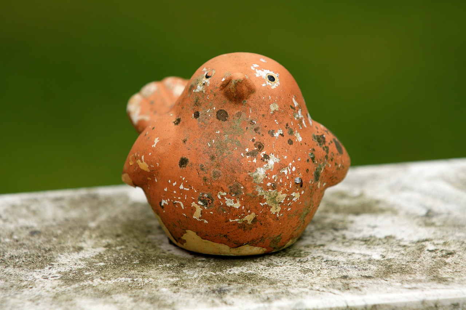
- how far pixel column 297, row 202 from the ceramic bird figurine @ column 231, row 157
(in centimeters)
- 3 cm.
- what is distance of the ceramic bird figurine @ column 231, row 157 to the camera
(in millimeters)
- 296 mm.
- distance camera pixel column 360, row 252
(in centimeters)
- 32 cm.
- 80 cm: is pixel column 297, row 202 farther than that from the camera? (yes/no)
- No.
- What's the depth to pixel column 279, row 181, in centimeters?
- 30 cm.
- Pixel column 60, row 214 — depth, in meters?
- 0.37 m.
